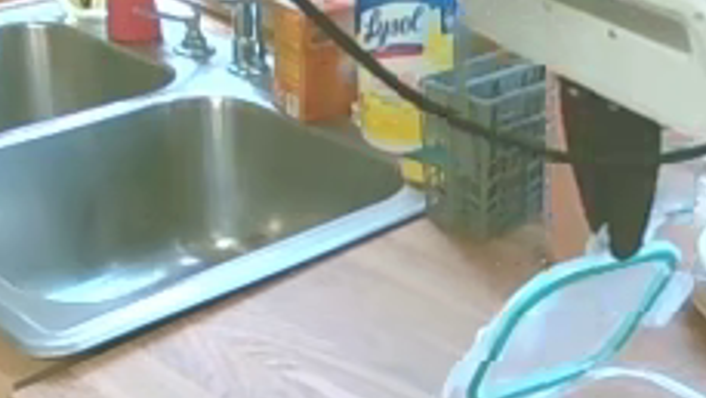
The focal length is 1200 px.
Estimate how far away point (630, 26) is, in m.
0.523
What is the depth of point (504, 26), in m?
0.602
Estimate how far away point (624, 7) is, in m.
0.524
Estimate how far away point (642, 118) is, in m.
0.571
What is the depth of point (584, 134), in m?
0.601
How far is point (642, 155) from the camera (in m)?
0.590
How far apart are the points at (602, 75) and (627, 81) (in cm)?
1.8
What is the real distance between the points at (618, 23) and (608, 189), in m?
0.101
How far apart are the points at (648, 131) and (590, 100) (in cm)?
3.2
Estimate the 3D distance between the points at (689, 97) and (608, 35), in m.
0.052
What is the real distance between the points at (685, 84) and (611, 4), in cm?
5.3
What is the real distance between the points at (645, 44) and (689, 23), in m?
0.029
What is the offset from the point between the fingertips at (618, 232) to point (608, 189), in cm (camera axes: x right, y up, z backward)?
-0.8, 2.0, 3.0
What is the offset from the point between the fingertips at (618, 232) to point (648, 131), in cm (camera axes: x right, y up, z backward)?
0.9, 4.5, 5.5
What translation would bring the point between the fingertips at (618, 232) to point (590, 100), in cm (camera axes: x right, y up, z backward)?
-1.9, 6.1, 5.2
